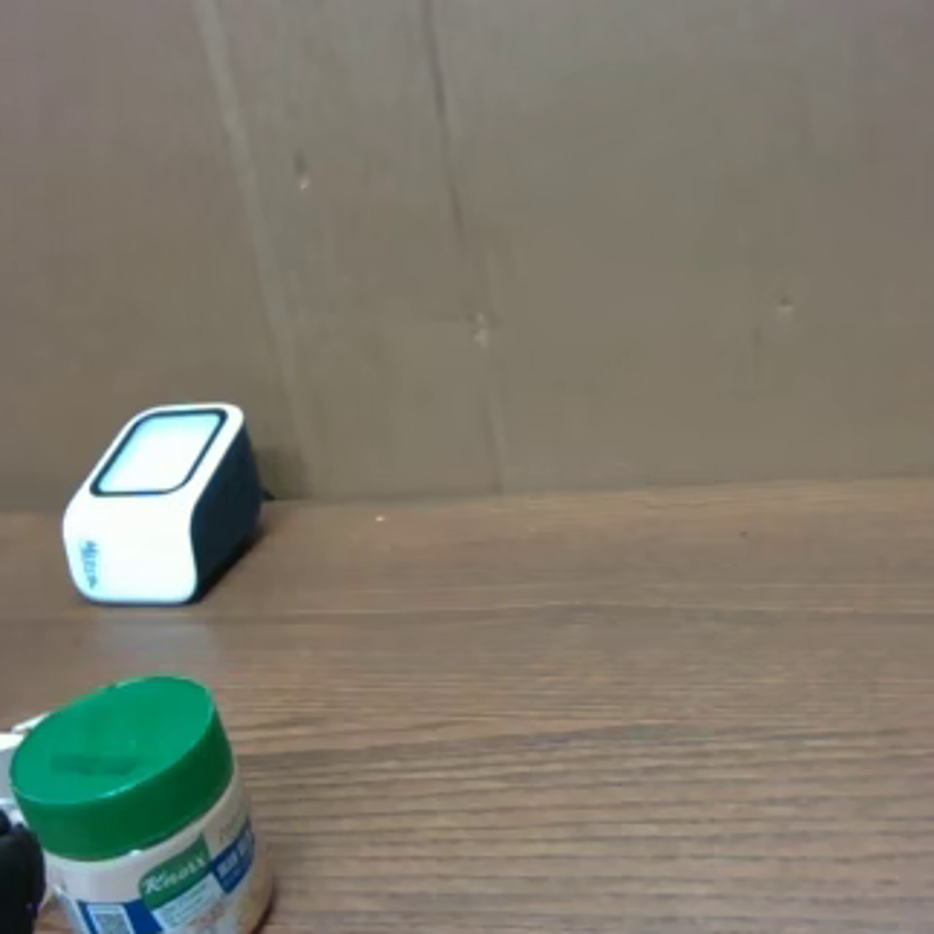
1. For the green-lidded jar to reach the white barcode scanner, which depth direction relative to the camera is needed: farther or closer?
farther
2. So the gripper opens to 9 cm. Is the white barcode scanner too wide for it? True or false?
true
3. To sit in the horizontal centre of the image, should the white barcode scanner move right or left?
right
4. Picture the camera frozen in place: which way must the green-lidded jar move to reach the horizontal centre of the image?
right
5. The white barcode scanner is the goal: which vertical direction on screen gets the green-lidded jar there?
up
